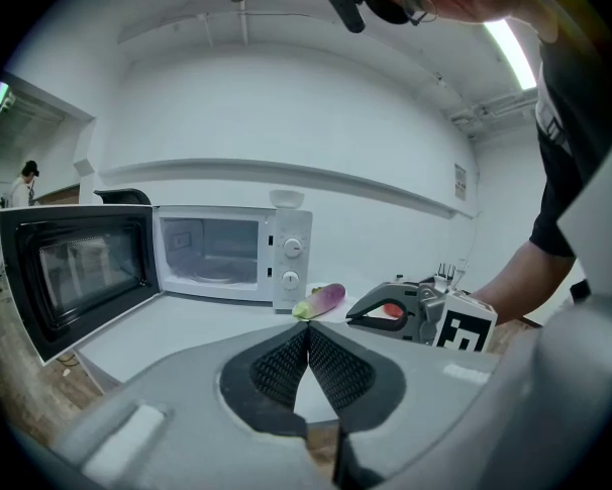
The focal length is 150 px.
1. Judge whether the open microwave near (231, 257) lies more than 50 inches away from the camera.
no
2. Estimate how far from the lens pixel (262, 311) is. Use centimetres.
Looks like 37.4 centimetres.
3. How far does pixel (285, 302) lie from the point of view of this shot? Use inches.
Somewhere near 14.3 inches.
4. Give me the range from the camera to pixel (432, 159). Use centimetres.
Depth: 154.4 centimetres.
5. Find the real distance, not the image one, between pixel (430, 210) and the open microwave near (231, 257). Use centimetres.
Around 246.7 centimetres, point to point.
